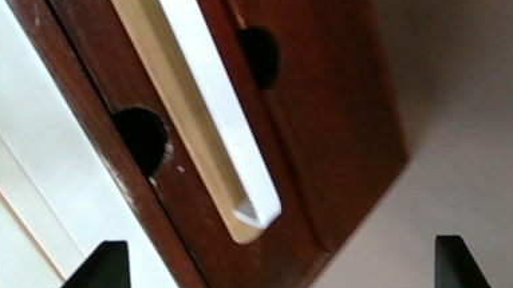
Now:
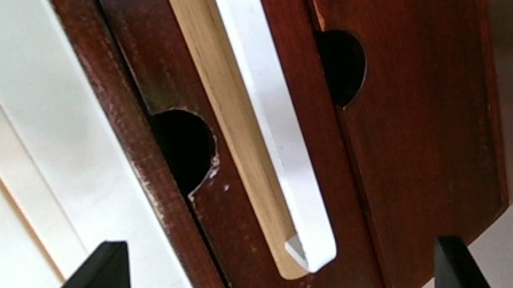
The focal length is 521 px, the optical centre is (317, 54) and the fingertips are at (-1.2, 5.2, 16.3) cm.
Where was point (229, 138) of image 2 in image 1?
[179, 126]
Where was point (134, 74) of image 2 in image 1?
[96, 80]
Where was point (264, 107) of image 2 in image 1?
[213, 96]
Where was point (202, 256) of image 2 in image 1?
[168, 231]
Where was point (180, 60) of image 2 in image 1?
[132, 65]
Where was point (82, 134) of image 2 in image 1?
[58, 137]
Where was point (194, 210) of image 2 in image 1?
[157, 192]
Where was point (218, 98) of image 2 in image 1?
[167, 93]
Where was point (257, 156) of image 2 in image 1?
[204, 139]
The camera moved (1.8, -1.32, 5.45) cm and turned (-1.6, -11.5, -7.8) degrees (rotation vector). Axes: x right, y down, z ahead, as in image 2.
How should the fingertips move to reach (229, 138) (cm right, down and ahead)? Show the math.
Same point in image 1: (179, 126)
Lens distortion: small
Without the rotation = (179, 126) rotated by (1.6, 11.5, 7.8) degrees = (279, 97)
Shift in x = 279 - 229 = 50 px
Pixels from centre = 279 - 317 = -38 px
Depth = (focal length · move right - pixels from centre · move ahead) / shift = (521 · 1.8 - (-38) · 5.45) / 50 = (937.8 - (-207.1)) / 50 = 1144.9 / 50 = 22.9 cm
Right of the camera = (x - centre x) · depth / focal length = (229 - 317) · 22.9 / 521 = -3.9 cm
Down from the camera = (y - centre y) · depth / focal length = (138 - 54) · 22.9 / 521 = 3.7 cm
Offset = (right, down, depth) - fingertips = (-3.9, 3.7, 22.9) - (-1.2, 5.2, 16.3) = (-2.7, -1.5, 6.6) cm
Would closing now pinch that exact spot? no
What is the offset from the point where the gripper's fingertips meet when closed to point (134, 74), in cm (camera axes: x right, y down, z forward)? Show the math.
Same point in image 1: (96, 80)
Lens distortion: small
Without the rotation = (96, 80) rotated by (1.6, 11.5, 7.8) degrees = (210, 43)
Shift in x = 210 - 134 = 76 px
Pixels from centre = 210 - 317 = -107 px
Depth = (focal length · move right - pixels from centre · move ahead) / shift = (521 · 1.8 - (-107) · 5.45) / 76 = (937.8 - (-583.15)) / 76 = 1520.95 / 76 = 20.0 cm
Right of the camera = (x - centre x) · depth / focal length = (134 - 317) · 20.0 / 521 = -7.0 cm
Down from the camera = (y - centre y) · depth / focal length = (74 - 54) · 20.0 / 521 = 0.8 cm
Offset = (right, down, depth) - fingertips = (-7.0, 0.8, 20.0) - (-1.2, 5.2, 16.3) = (-5.8, -4.4, 3.7) cm
Would closing now pinch that exact spot? no
